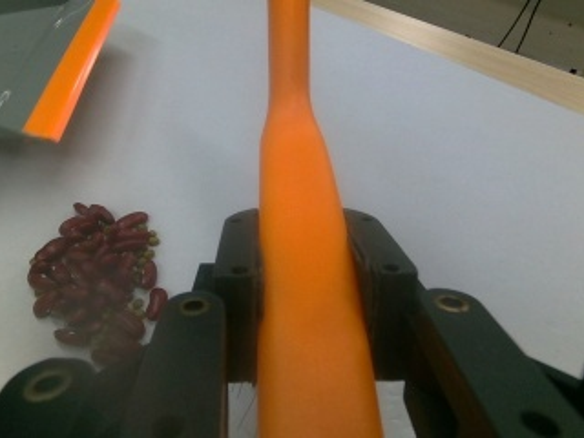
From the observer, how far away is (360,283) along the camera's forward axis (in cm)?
8.4

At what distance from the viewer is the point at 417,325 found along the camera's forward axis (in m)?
0.071

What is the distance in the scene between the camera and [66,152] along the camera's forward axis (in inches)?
9.08

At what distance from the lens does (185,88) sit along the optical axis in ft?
0.931

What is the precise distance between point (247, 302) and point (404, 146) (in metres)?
0.201

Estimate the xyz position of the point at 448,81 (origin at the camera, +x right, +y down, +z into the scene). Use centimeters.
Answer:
(11.7, -10.4, 30.7)

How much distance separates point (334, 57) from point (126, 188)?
0.661 feet

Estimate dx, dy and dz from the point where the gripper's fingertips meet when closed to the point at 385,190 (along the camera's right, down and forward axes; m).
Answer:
(0.051, -0.022, 0.112)

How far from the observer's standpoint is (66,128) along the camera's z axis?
246mm

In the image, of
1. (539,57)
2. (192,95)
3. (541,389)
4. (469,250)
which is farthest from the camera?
(539,57)

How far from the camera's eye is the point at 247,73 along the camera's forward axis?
0.300 m

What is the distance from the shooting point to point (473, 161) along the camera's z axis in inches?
9.66

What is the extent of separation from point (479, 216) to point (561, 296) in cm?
5.2

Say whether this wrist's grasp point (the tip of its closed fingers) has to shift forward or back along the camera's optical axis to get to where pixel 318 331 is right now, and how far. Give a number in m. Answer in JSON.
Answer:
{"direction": "back", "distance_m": 0.036}

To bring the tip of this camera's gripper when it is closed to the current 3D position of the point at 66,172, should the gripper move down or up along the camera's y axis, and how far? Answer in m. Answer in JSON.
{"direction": "up", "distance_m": 0.033}

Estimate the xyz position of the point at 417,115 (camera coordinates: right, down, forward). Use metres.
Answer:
(0.084, -0.070, 0.274)

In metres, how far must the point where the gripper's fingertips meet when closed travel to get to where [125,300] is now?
0.093

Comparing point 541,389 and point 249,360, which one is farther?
point 249,360

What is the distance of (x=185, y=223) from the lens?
20.0cm

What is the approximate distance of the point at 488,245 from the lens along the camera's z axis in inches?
8.01

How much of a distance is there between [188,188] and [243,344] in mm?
152

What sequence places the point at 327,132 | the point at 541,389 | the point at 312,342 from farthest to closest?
the point at 327,132 → the point at 312,342 → the point at 541,389

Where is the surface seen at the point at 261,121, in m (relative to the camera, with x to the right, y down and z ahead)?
(-0.020, -0.064, 0.261)

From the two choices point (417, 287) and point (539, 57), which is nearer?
point (417, 287)

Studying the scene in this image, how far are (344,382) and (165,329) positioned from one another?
0.033 metres

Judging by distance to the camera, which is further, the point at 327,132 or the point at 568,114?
the point at 568,114

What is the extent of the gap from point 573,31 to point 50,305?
141.9 cm
